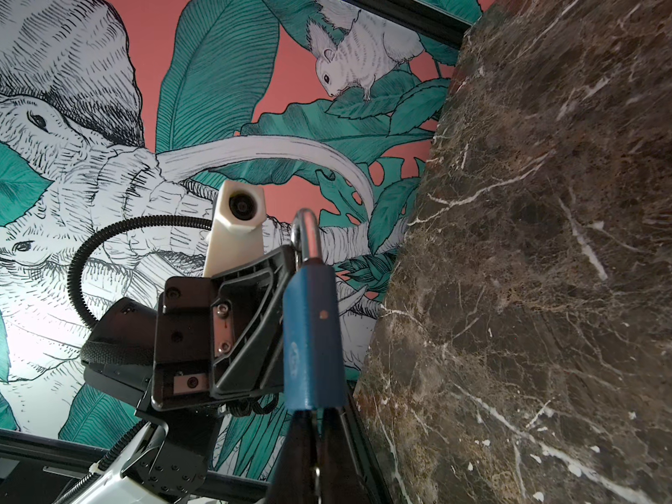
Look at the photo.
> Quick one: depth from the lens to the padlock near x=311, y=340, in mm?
80 mm.
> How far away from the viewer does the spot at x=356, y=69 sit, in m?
0.595 m.
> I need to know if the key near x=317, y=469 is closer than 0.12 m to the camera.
Yes.
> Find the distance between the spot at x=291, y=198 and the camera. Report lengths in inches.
23.2 in.
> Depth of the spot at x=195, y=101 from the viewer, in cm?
53.9 cm.
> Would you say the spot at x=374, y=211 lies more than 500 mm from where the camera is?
Yes.
